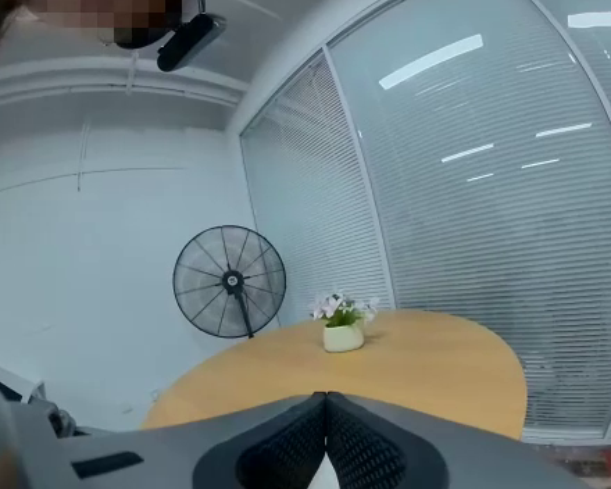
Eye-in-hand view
the point at (195, 220) distance to camera	163cm
camera distance the point at (254, 202) minus the point at (183, 368)	51cm
camera depth of the point at (364, 220)	104cm
